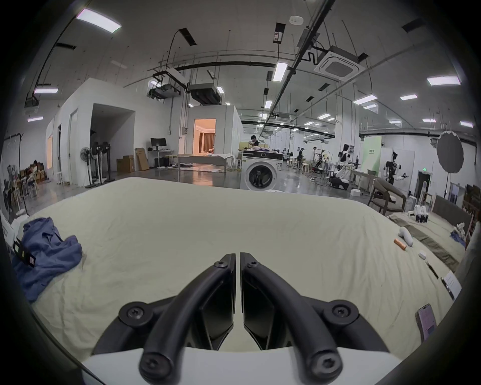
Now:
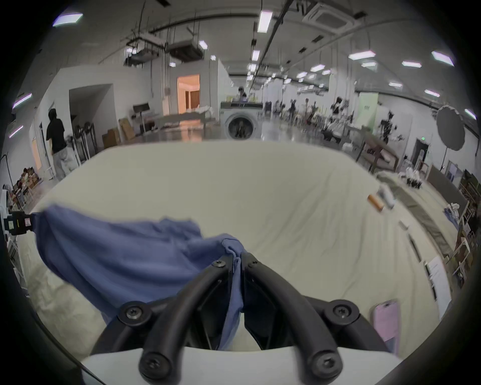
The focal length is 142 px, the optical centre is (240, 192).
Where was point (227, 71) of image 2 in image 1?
[240, 118]
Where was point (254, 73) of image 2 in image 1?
[265, 121]
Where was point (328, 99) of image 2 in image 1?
[334, 146]
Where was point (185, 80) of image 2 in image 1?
[201, 123]
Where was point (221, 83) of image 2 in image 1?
[235, 129]
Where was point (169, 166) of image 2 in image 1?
[220, 215]
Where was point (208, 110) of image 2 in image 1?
[230, 157]
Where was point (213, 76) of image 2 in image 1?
[229, 121]
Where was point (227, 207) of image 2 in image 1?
[306, 263]
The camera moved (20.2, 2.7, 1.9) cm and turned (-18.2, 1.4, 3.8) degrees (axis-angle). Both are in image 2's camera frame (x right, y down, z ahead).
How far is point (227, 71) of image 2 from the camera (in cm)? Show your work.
Same point in image 1: (240, 118)
Lens distortion: too large to triangulate
Depth by eye ≈ 558.2 cm
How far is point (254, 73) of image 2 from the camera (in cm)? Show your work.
Same point in image 1: (265, 121)
Lens distortion: too large to triangulate
Depth by eye ≈ 566.1 cm
